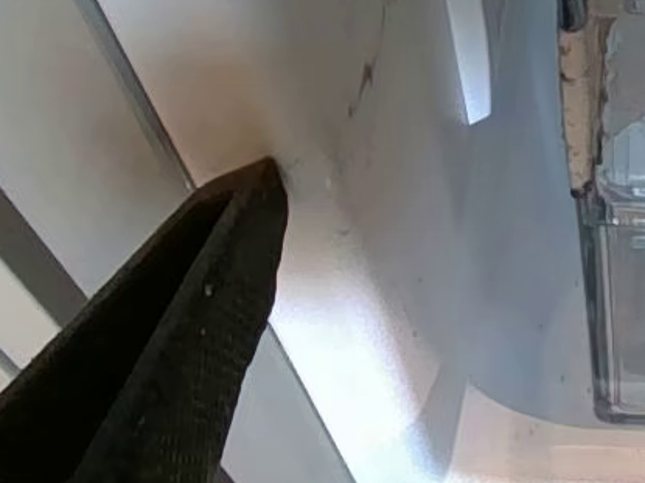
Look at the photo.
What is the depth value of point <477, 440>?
From the lens, point <477, 440> is about 21.9 centimetres away.
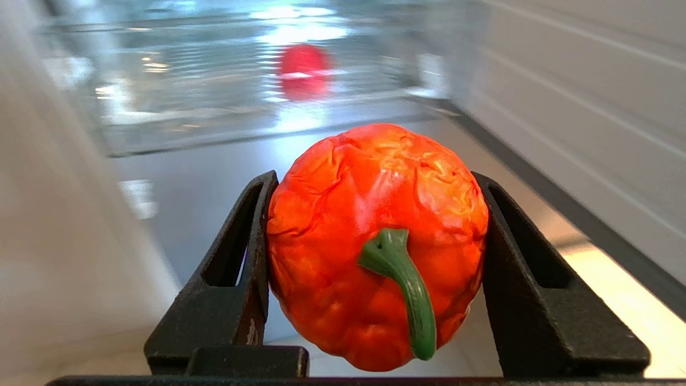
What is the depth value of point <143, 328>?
From the lens, point <143, 328> is about 101.5 centimetres away.
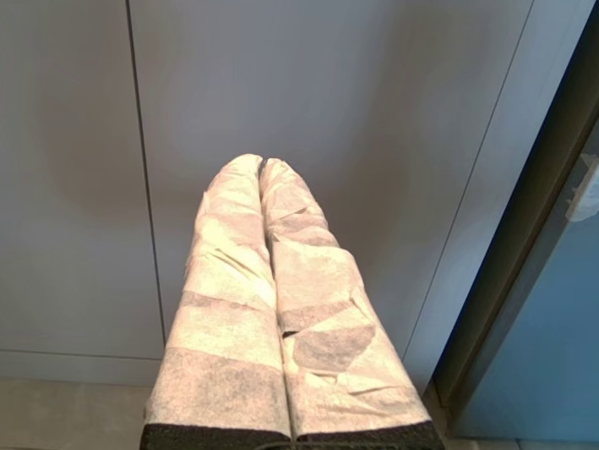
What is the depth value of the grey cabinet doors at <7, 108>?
From the lens, the grey cabinet doors at <7, 108> is about 68.6 centimetres away.
